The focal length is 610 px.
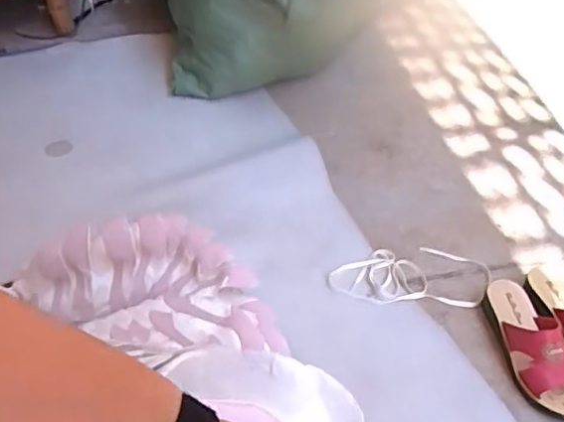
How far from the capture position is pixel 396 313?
0.93 m

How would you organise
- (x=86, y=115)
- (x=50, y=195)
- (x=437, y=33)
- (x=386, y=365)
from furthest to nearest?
1. (x=437, y=33)
2. (x=86, y=115)
3. (x=50, y=195)
4. (x=386, y=365)

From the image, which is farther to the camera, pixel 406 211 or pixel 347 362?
pixel 406 211

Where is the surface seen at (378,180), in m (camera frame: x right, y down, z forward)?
(0.184, -0.059, 1.160)

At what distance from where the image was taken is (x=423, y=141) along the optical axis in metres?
1.23

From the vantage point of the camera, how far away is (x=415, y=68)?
4.332 feet

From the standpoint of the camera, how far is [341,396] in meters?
0.56

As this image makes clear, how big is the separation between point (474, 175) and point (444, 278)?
0.923 feet

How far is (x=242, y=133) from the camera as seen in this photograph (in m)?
1.18

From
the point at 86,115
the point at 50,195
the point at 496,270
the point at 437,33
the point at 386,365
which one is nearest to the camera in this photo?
the point at 386,365

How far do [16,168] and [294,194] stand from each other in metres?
0.52

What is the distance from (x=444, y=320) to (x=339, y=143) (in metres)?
0.45

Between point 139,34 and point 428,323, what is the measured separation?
3.145 ft

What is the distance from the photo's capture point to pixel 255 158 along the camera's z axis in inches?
43.05

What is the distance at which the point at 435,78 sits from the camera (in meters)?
1.32

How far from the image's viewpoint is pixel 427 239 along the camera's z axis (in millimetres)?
1040

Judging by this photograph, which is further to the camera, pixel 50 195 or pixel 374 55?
pixel 374 55

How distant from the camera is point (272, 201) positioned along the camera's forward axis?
1036 mm

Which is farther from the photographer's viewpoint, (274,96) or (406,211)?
(274,96)

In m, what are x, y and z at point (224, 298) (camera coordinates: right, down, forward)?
(-0.077, 0.118, 0.815)

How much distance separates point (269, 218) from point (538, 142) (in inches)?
23.78

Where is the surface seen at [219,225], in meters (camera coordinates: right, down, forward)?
(-0.105, 0.025, 1.020)

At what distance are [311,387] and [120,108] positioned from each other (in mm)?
863
